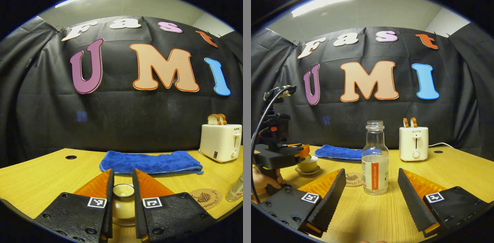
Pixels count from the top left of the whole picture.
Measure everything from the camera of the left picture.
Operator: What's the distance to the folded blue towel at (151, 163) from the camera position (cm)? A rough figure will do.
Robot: Maybe 30 cm.
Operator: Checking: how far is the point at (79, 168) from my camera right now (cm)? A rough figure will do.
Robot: It's about 32 cm away.
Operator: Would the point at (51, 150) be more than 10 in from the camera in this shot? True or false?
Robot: true
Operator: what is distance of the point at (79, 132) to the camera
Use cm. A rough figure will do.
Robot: 54 cm from the camera.
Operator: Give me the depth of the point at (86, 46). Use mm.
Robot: 478 mm from the camera.
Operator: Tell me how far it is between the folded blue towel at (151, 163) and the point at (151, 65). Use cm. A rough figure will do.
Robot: The distance is about 45 cm.
